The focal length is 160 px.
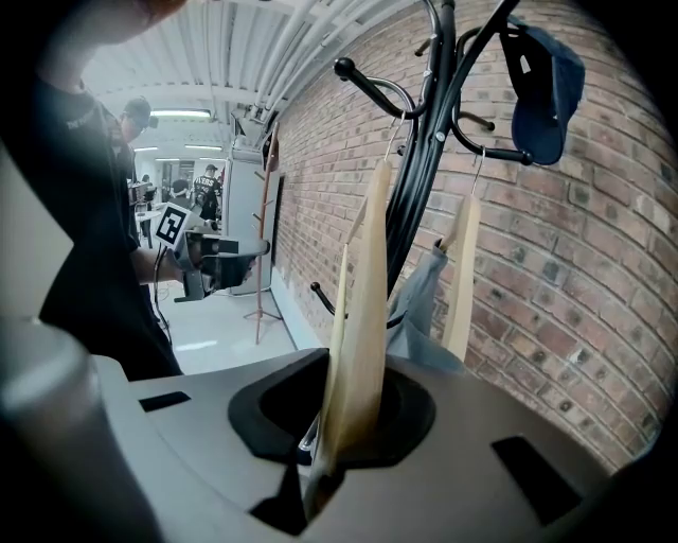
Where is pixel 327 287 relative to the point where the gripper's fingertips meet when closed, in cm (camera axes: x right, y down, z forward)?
(-5.3, 4.9, 82.0)

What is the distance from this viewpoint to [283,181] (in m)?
1.568

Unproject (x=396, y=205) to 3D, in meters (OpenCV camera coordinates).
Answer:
(0.078, -0.086, 0.196)

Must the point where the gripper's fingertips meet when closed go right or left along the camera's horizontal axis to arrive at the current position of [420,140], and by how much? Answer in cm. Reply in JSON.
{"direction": "right", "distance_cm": 10.8}

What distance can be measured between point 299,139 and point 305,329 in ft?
5.449

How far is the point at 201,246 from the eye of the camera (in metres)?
0.203

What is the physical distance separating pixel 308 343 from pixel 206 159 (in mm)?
5977

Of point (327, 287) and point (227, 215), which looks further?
point (227, 215)

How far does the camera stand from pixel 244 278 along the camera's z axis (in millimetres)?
262

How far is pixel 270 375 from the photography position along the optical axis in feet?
0.224

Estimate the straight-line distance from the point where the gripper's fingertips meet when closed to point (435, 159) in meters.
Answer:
0.224

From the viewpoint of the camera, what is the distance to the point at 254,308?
69.91 inches

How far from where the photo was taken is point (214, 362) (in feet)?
3.792

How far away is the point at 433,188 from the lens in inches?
15.69

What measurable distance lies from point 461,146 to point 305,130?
130.3cm

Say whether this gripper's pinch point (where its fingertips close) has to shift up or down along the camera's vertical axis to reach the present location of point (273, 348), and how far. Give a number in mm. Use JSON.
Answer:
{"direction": "down", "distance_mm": 696}

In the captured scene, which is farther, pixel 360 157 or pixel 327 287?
pixel 327 287

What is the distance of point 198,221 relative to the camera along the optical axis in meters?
0.209

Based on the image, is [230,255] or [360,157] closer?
[230,255]

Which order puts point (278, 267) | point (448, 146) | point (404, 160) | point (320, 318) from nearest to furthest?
point (404, 160) < point (448, 146) < point (320, 318) < point (278, 267)

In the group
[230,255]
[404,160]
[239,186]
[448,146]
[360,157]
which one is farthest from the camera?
[239,186]

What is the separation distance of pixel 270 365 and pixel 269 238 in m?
1.848

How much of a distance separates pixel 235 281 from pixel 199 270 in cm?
6.7

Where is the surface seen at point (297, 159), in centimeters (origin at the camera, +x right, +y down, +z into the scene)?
(-36.5, -98.8, 123.9)

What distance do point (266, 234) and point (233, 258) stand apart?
5.272 feet

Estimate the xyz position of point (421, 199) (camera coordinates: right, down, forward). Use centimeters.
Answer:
(9.9, -8.4, 17.0)

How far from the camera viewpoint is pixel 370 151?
1.900 feet
